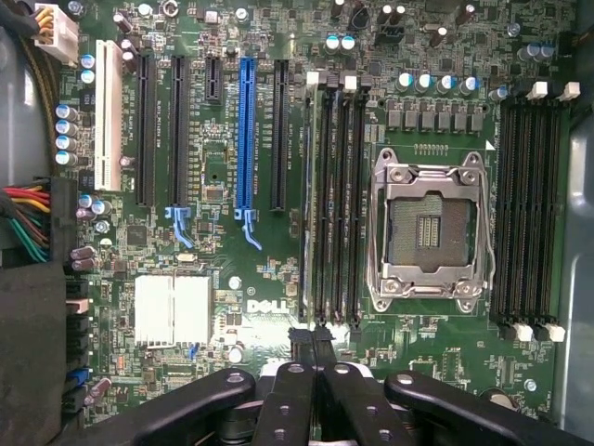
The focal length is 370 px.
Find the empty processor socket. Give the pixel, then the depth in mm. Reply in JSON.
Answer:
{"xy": [430, 228], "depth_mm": 230}

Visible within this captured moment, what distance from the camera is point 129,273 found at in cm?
22.8

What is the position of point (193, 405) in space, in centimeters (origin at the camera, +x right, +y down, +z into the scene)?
(-2.4, 4.2, 8.6)

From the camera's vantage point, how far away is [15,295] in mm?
166

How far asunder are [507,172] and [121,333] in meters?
0.26

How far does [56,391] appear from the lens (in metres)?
0.20

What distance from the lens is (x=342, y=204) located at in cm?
22.8

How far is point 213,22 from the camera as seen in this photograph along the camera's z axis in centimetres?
22.1

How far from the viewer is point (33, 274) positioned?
17.9 centimetres

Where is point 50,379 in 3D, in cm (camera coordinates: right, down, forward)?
(-13.1, 8.1, 19.3)

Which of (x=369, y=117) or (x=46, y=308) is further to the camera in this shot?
(x=369, y=117)

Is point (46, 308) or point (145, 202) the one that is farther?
point (145, 202)

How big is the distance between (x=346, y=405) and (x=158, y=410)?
0.04 metres

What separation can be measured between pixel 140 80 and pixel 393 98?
15.3 cm

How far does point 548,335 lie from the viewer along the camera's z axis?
0.731 feet

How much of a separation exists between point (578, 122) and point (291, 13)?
0.636 ft

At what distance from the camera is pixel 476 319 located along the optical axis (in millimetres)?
236
